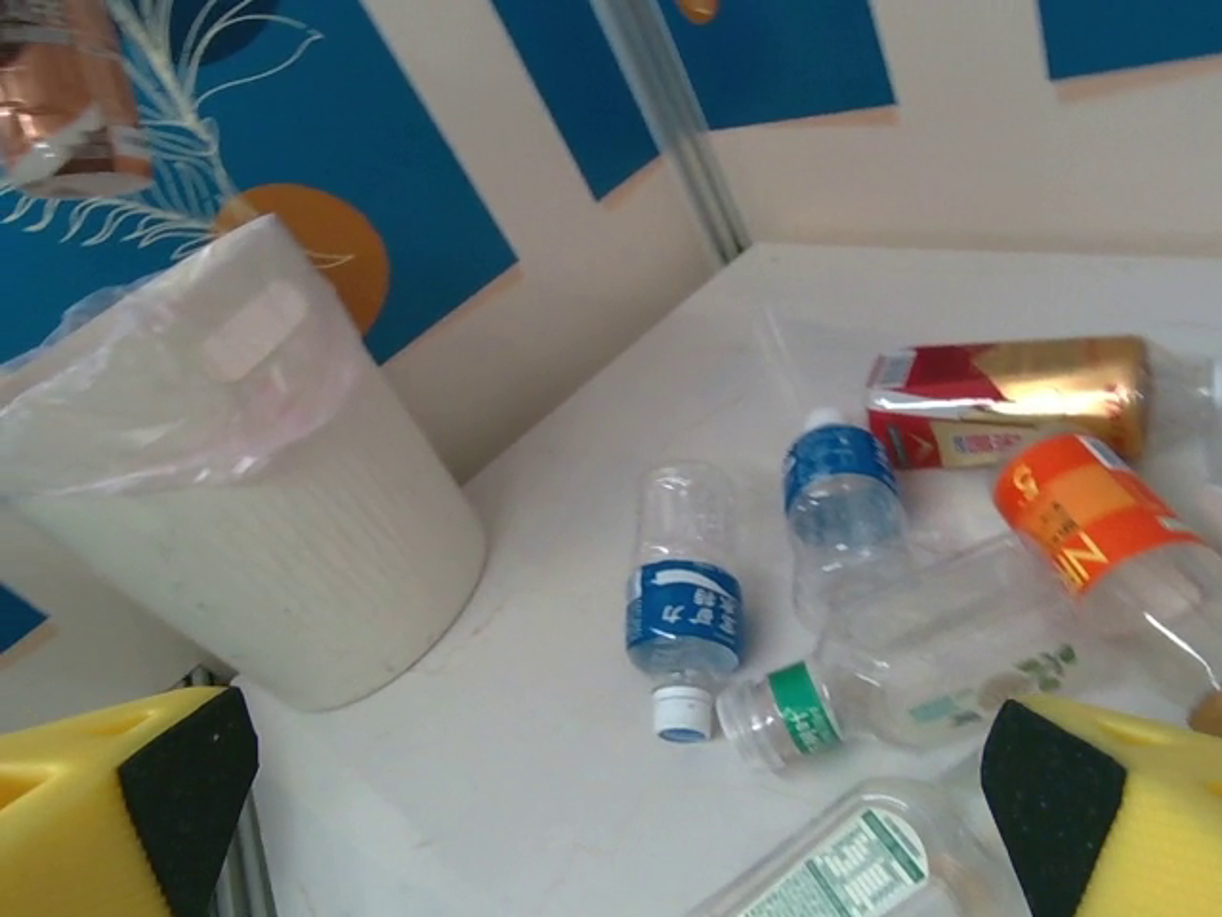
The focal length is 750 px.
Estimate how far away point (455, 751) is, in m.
0.473
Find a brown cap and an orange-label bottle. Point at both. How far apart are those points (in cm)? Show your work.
Brown cap: at (1207, 717), depth ≈ 26.5 cm
Orange-label bottle: at (1066, 491), depth ≈ 33.2 cm
Offset across the image ≈ 7.8 cm
Depth offset = 33.2 - 26.5 = 6.7 cm
Straight-line distance = √(offset across the image² + depth offset²) = √(7.8² + 6.7²) = 10.3 cm
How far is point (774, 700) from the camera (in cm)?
34.0
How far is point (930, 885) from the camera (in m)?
0.248
